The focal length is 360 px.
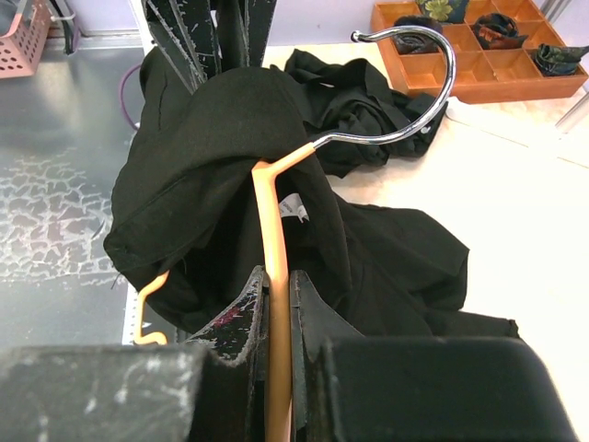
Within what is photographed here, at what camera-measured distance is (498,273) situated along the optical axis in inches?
20.26

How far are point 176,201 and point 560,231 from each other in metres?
0.611

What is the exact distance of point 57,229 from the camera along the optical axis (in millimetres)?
526

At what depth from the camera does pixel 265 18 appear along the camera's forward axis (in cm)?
16.9

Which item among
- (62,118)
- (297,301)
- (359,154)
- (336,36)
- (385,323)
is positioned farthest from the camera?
(336,36)

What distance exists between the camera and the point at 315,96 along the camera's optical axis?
0.579 m

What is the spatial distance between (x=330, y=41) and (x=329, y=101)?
32.2cm

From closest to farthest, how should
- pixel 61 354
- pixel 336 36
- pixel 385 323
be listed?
pixel 61 354
pixel 385 323
pixel 336 36

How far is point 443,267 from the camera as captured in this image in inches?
19.33

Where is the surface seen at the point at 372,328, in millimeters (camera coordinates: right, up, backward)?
(92, -124, -427)

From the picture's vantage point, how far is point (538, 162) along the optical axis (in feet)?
2.018

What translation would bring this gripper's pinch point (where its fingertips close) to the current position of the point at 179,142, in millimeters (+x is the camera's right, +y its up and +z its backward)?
(-44, 54, -2)

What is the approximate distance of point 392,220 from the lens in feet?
1.726

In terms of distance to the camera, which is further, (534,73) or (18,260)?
(534,73)

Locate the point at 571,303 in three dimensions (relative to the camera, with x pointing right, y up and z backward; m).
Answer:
(0.386, -0.111, -0.496)

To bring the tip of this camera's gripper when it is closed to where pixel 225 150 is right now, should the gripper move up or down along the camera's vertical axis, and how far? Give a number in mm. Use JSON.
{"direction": "up", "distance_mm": 48}

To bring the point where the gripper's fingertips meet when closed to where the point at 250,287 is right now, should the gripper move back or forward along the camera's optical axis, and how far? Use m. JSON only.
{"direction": "back", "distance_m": 0.035}

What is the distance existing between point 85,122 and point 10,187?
15.8 cm

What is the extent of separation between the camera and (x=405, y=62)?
0.674 m

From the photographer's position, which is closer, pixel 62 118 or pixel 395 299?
pixel 395 299

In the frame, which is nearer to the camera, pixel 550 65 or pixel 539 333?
pixel 539 333

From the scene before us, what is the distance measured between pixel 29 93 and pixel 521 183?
0.887m

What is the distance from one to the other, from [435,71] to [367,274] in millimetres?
467

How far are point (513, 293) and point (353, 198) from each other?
0.865ft

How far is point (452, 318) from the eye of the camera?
462mm

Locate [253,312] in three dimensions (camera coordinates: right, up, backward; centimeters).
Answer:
(-1.1, -2.3, -9.5)

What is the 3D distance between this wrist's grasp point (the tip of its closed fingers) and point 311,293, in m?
0.039
